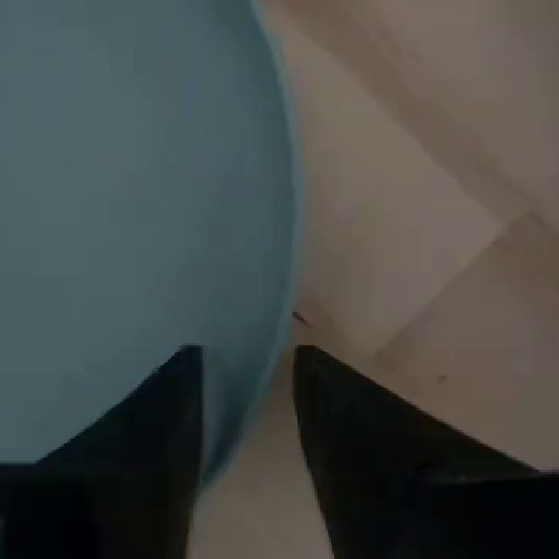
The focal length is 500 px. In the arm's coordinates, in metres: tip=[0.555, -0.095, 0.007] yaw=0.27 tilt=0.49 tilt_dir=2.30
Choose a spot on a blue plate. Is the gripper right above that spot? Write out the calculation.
Blue plate: pixel (6, 199)
Where the gripper would land: (258, 372)
Gap right in the picture ≈ -0.060 m
Gap up in the picture ≈ 0.041 m
Picture right, in the arm's axes = (cos(yaw), sin(yaw)) = (cos(0.27), sin(0.27)) = (0.964, 0.267)
Picture up, in the arm's axes = (-sin(yaw), cos(yaw)) = (-0.267, 0.964)
Move = gap right * picture right + gap up * picture up = -0.060 * (0.964, 0.267) + 0.041 * (-0.267, 0.964) = (-0.069, 0.024) m
Target = tip + move = (0.555, -0.095) + (-0.069, 0.024) = (0.486, -0.071) m
Distance to move = sqrt((-0.069)^2 + 0.024^2) = 0.073 m
Lined up (within 0.02 m)? 0.073 >= 0.02, so no
